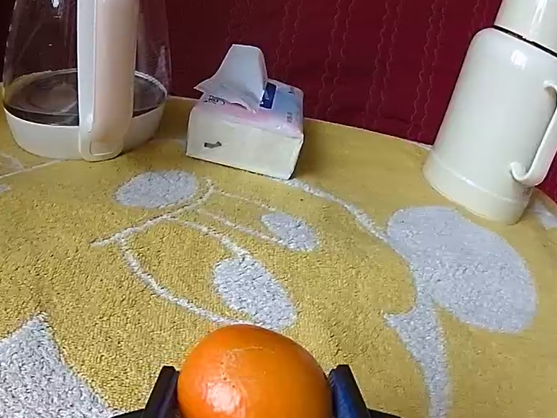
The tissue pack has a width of 0.087 m.
